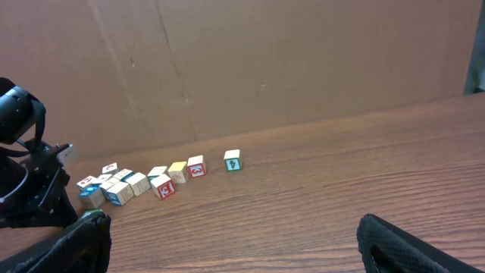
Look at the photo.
**What side-to-side motion aligns the claw with the green-faced cube @ (233, 163)?**
Left 0.017 m.

**How far should I advance the hand so its fingertips are level with the green-faced cube @ (233, 163)?**
Approx. 0.340 m.

